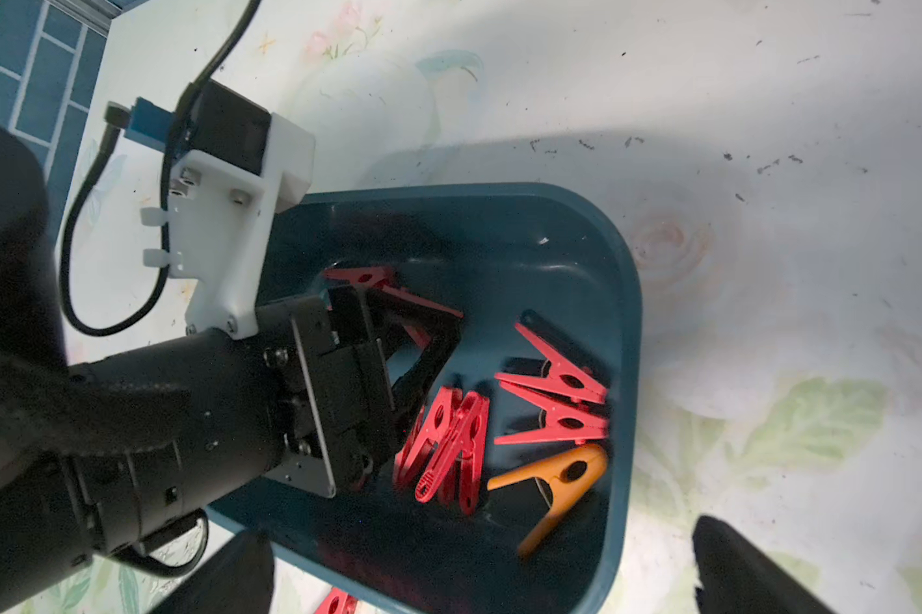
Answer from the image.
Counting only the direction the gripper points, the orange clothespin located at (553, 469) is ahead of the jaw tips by 9 centimetres.
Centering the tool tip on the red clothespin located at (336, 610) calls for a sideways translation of 8 centimetres to the left.
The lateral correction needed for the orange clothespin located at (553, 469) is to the right.
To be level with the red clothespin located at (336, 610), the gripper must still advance 8 centimetres.
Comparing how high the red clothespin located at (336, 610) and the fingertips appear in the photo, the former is lower.
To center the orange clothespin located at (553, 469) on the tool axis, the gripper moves 4 centimetres to the right and 7 centimetres down.
